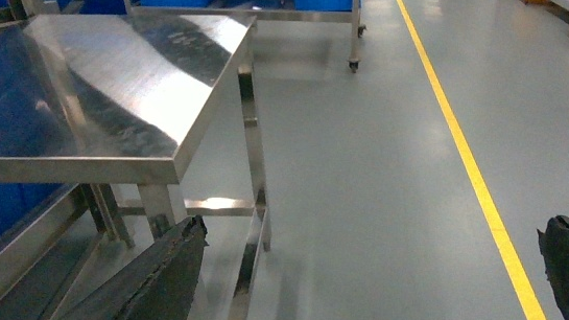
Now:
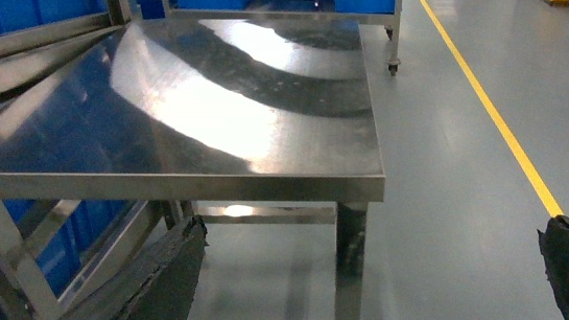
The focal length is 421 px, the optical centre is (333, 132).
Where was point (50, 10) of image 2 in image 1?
out of view
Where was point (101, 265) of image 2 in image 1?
[5, 255]
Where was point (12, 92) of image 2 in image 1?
out of view
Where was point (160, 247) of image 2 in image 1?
on the gripper
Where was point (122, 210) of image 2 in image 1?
[42, 203]
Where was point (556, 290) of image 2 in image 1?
on the gripper
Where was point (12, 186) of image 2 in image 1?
out of view
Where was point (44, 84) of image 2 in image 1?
out of view
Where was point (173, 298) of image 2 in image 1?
on the gripper
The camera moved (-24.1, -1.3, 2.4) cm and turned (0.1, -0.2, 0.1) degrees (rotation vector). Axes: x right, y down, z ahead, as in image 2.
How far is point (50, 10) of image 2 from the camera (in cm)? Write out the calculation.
Match in image 1: out of view, so can't triangulate
Depth by eye ≈ 84.4 cm
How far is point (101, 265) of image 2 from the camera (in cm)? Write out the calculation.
Match in image 1: (5, 255)
Lens distortion: small
Corrected for the turn = (5, 255) rotated by (-0.1, 0.2, -0.1) degrees = (7, 256)
Shift in x = 7 - 101 = -94 px
Pixels from centre = 7 - 333 = -326 px
Depth = (focal length × move right - pixels from centre × move ahead) / shift = (421 × (-24.1) - (-326) × 2.4) / (-94) = (-10146.1 - (-782.4)) / (-94) = -9363.7 / (-94) = 99.6 cm
